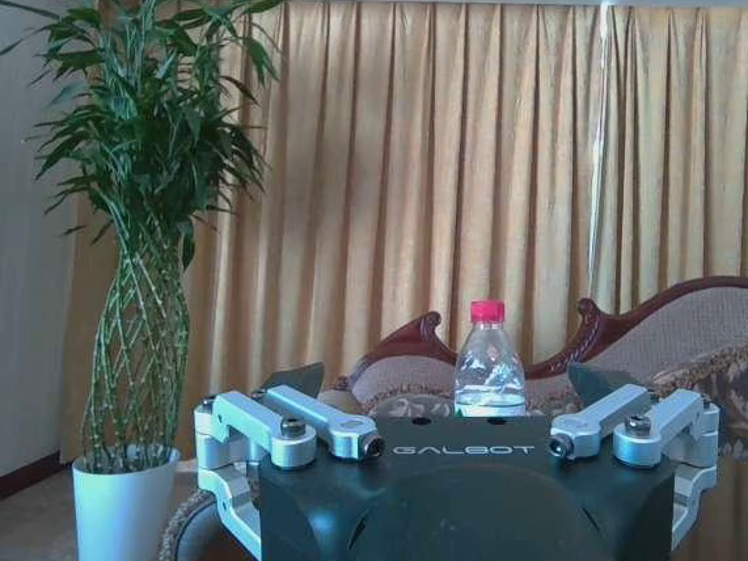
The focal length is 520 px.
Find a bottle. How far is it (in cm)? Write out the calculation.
Position in the image: (489, 359)
Edges: (457, 359), (520, 359)
Apparent size = 520 − 457 = 63 px
Physical size ≈ 5.8 cm
Depth = focal length × physical size / apparent size = 520 × 5.8 / 63 = 47.9 cm
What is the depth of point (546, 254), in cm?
238.7
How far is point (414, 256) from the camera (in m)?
2.432
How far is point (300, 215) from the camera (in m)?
2.486
